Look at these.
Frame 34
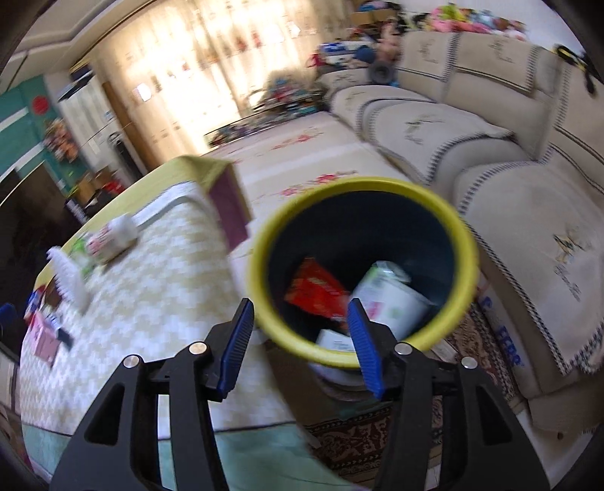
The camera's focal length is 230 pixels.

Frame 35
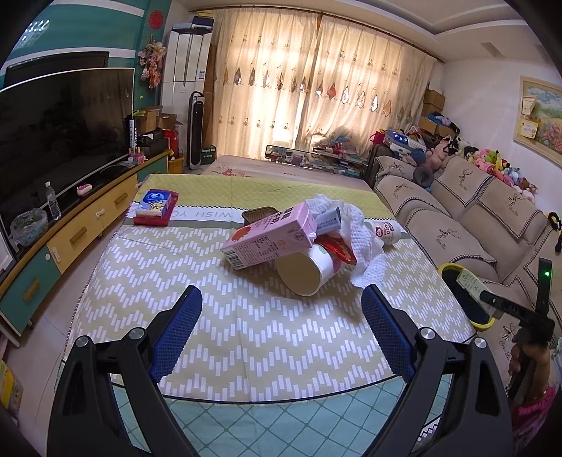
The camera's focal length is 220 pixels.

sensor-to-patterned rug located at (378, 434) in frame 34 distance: 53cm
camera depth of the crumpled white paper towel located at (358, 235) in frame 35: 25cm
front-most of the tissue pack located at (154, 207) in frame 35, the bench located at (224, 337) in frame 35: the bench
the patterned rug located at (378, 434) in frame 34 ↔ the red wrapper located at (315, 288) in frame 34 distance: 62cm
